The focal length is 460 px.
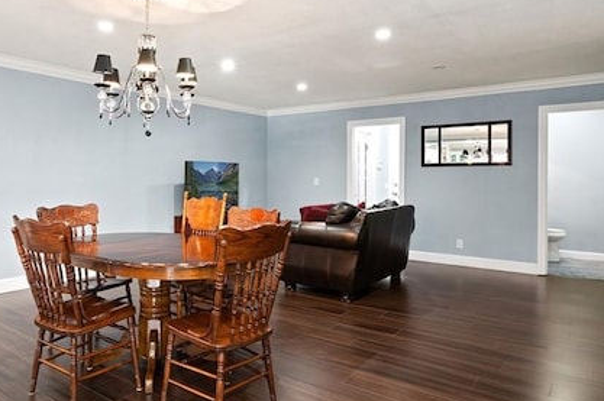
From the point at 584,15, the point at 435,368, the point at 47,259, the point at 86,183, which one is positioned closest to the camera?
the point at 47,259

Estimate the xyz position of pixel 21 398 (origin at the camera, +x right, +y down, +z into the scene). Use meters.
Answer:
(-1.54, 1.09, 2.37)

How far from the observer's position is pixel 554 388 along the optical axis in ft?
9.45

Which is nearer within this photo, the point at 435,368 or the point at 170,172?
the point at 435,368

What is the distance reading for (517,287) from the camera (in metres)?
5.51

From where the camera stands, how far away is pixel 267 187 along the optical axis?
28.0 feet

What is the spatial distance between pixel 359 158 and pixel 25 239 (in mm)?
6512

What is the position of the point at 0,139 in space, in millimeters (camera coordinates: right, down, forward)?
(-3162, -637, 4404)

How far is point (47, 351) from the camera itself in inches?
117

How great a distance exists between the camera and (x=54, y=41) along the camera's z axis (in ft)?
12.9

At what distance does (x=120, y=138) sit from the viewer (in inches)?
223

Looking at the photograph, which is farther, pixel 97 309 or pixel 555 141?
pixel 555 141

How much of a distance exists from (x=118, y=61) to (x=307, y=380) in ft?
12.6

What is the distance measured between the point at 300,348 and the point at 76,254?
1696mm

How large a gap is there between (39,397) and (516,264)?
580 centimetres

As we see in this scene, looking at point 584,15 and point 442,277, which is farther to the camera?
point 442,277

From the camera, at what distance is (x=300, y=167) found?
8.15 m

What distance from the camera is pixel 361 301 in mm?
4656

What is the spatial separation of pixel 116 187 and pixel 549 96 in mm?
5644

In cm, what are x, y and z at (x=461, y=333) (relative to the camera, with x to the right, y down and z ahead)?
(122, 104, 380)

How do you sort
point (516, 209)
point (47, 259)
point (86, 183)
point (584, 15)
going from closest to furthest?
point (47, 259)
point (584, 15)
point (86, 183)
point (516, 209)

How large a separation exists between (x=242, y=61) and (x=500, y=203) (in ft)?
13.1

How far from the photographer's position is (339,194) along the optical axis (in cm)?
776
